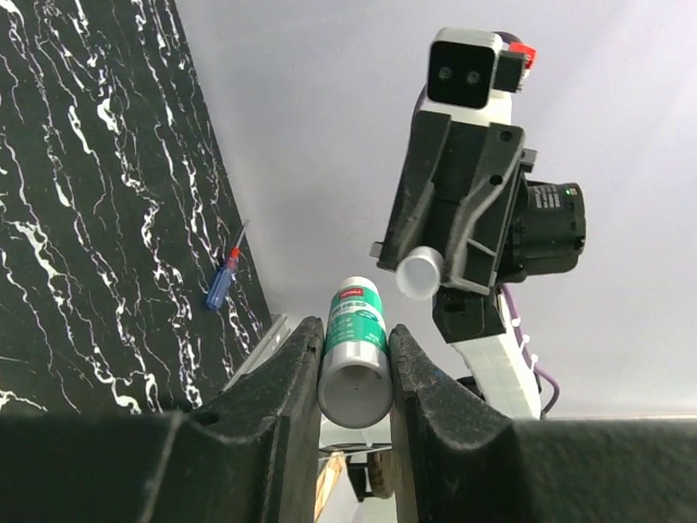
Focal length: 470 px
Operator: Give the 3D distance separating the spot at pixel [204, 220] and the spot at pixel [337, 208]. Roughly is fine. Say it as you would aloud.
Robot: twenty-three centimetres
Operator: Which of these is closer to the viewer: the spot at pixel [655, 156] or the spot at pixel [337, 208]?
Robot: the spot at pixel [655, 156]
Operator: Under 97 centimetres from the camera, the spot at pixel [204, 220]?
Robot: yes
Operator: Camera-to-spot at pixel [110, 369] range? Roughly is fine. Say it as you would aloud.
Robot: fifty-three centimetres
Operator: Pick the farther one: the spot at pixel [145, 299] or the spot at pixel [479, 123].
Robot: the spot at pixel [145, 299]
